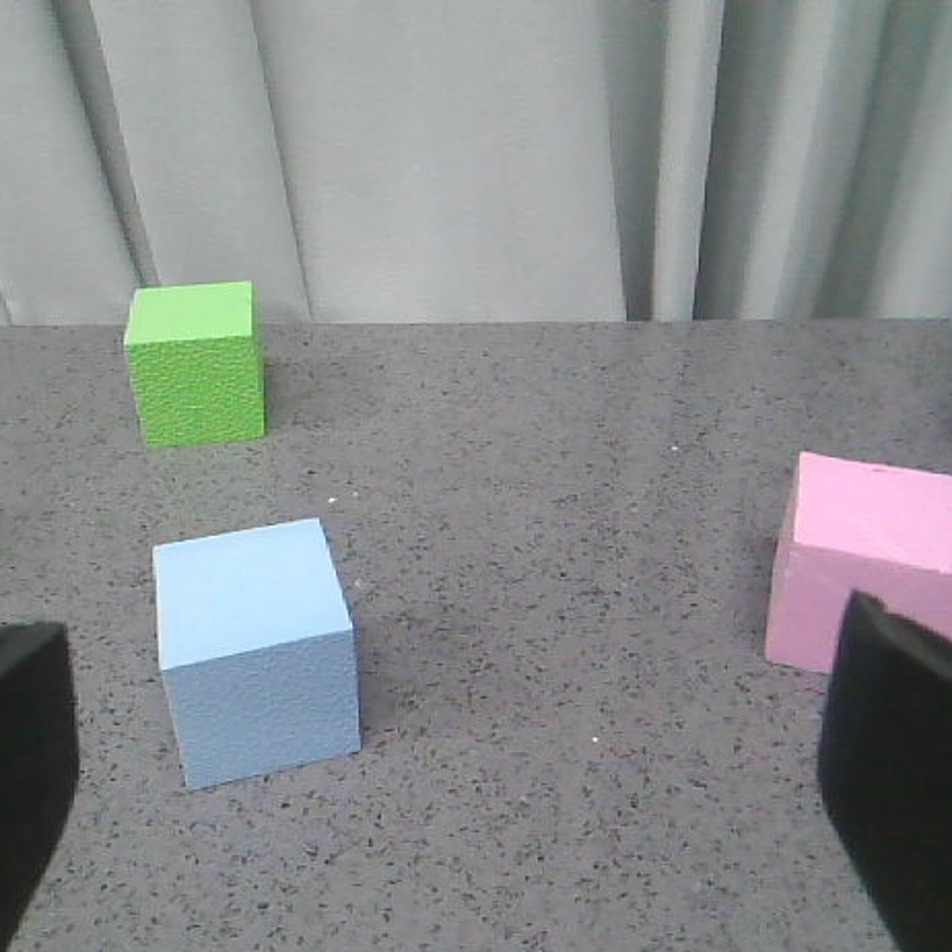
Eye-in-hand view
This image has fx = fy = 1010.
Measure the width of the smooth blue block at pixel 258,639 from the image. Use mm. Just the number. 60
